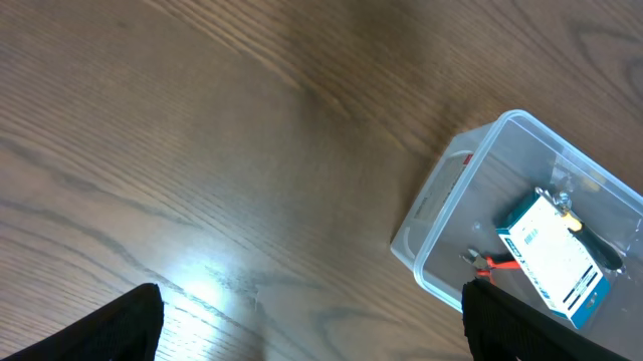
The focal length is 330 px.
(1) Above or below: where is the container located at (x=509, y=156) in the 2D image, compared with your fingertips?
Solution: above
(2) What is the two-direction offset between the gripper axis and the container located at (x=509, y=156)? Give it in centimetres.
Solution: right: 22.6 centimetres, down: 7.5 centimetres
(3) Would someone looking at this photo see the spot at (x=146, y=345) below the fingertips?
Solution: yes
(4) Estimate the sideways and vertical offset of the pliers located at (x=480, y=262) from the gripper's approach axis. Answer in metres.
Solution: right: 0.190 metres, down: 0.189 metres
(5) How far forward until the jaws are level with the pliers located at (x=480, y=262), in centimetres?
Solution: roughly 23.9 centimetres
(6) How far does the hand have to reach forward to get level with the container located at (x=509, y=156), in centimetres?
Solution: roughly 29.7 centimetres
